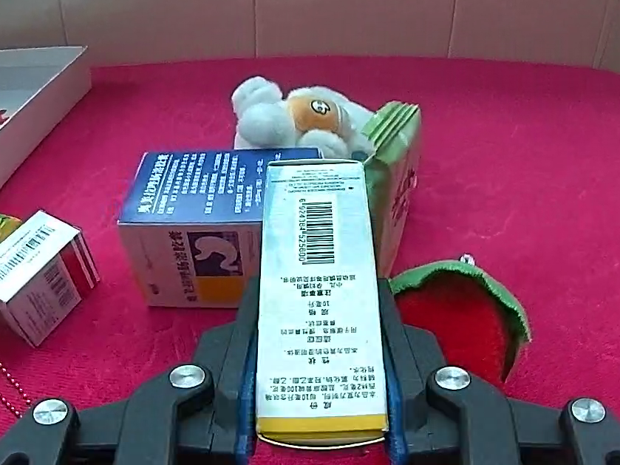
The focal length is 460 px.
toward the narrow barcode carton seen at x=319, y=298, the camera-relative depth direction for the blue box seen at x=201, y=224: closer
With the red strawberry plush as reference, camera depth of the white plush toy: farther.
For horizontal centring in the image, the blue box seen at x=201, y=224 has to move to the right.
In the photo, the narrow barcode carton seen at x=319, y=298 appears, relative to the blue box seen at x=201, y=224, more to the right.
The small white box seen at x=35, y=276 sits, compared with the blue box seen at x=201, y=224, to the left in the photo.
